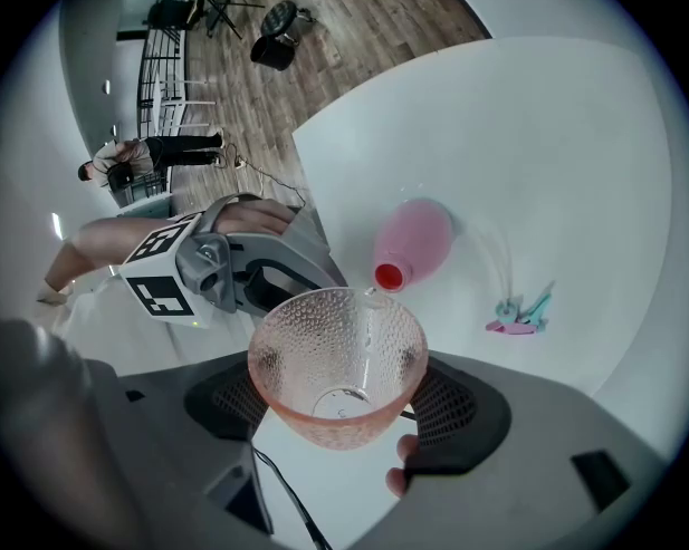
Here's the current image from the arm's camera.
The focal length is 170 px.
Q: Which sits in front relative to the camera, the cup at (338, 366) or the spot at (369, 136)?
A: Closer: the cup at (338, 366)
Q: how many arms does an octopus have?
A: Eight
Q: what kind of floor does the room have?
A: It has a wood-plank style floor in a greyish brown.
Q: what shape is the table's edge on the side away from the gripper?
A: It's curved, like a rounded arc.
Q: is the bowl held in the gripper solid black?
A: No, it's a see-through pinkish bowl with a bumpy texture.
